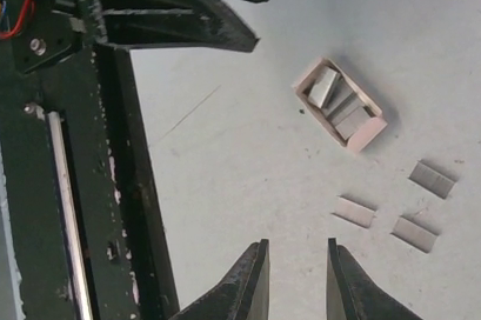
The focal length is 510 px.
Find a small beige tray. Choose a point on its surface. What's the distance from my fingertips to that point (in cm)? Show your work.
Where the fingertips would meet: at (296, 254), depth ≈ 14.9 cm
Small beige tray: at (375, 125), depth ≈ 31.3 cm
Ahead = object depth - fingertip depth = 31.3 - 14.9 = 16.4 cm
Right of the fingertips ≈ 4.7 cm
Down from the fingertips ≈ -6.1 cm
Distance = √(ahead² + right² + down²) = √(16.4² + 4.7² + (-6.1)²) = 18.1 cm
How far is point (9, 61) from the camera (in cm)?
45.9
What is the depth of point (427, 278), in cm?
31.1
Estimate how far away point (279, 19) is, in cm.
36.4
